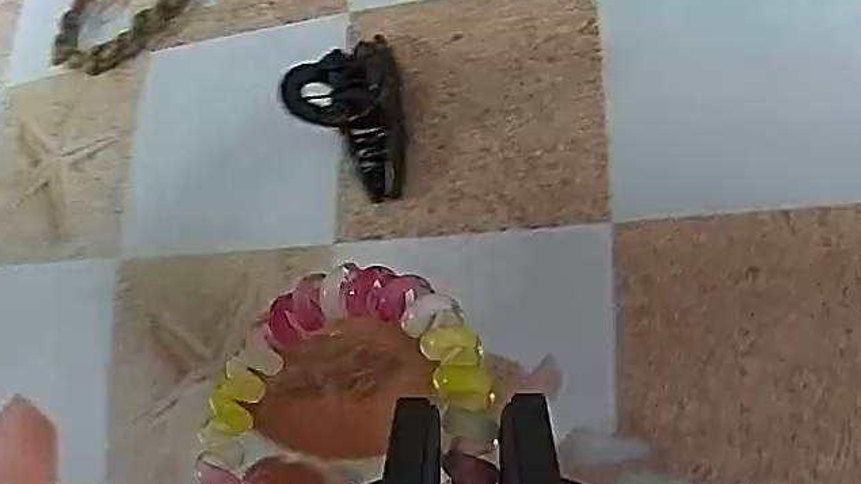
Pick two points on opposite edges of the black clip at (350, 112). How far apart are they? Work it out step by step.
Actual size ≈ 3.6 cm
Edge pixels: (328, 54), (384, 200)
Apparent size = √((384 − 328)² + (200 − 54)²) = 156 px
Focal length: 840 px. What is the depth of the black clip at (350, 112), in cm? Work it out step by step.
Distance = focal length × actual size / apparent size = 840 × 3.6 / 156 = 19.4 cm
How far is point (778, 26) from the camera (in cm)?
18.2
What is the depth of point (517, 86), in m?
0.197
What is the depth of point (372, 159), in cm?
19.5
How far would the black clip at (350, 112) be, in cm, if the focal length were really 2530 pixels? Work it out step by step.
Distance = focal length × actual size / apparent size = 2530 × 3.6 / 156 = 58.4 cm
